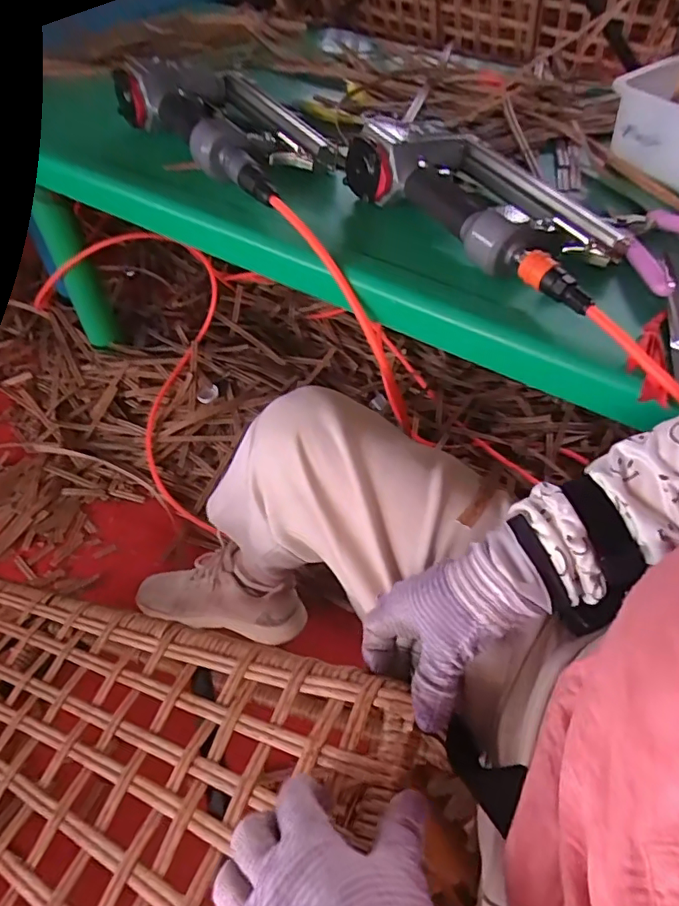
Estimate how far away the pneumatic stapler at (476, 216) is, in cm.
48.5
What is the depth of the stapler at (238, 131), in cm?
57.4
